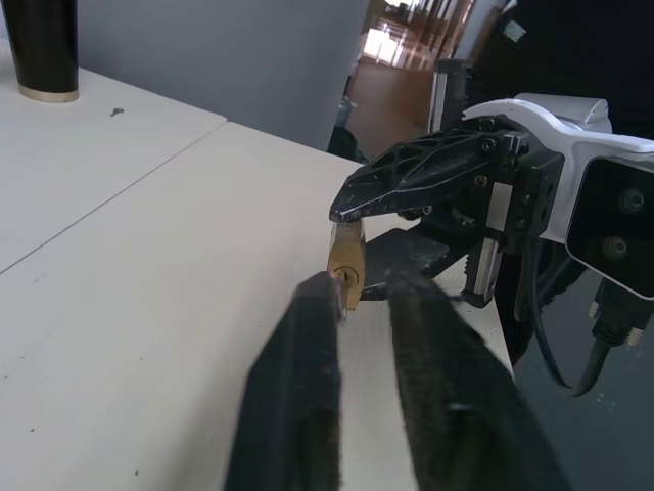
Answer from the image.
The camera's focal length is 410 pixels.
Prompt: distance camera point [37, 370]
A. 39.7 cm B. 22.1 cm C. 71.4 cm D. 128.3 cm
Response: B

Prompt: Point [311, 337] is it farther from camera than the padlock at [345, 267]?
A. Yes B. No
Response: B

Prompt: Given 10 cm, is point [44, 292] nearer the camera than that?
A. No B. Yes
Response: A

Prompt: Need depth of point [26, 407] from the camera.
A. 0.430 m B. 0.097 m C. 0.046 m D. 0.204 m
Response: D

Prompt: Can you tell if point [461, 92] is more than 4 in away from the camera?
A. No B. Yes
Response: B

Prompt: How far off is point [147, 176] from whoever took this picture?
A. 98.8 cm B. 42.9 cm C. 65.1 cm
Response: B

